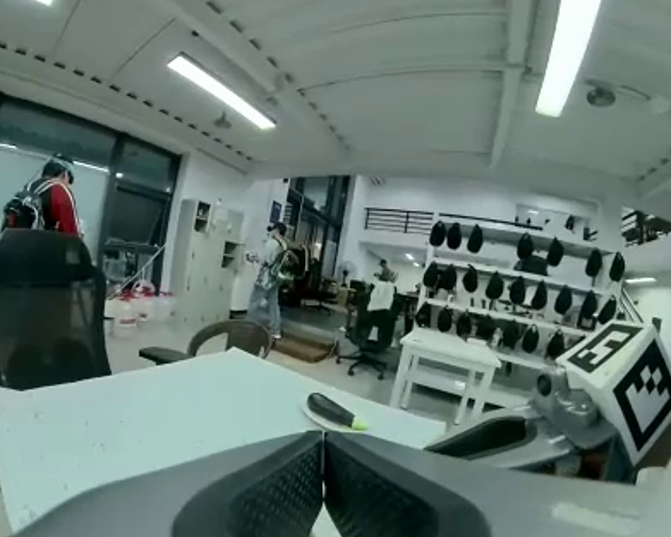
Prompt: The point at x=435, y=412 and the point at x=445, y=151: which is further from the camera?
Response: Probably the point at x=445, y=151.

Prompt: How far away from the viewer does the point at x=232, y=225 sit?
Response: It's about 3.76 m away.

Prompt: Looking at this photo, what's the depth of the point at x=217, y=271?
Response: It's 3.58 m away.

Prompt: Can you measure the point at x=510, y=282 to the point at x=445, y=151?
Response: About 1.82 m, straight-line.

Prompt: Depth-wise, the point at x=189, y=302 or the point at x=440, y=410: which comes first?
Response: It looks like the point at x=440, y=410 is nearer.

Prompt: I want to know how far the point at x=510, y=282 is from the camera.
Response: It's about 2.26 m away.

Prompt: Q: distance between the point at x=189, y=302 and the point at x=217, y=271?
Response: Best guess: 0.62 m.

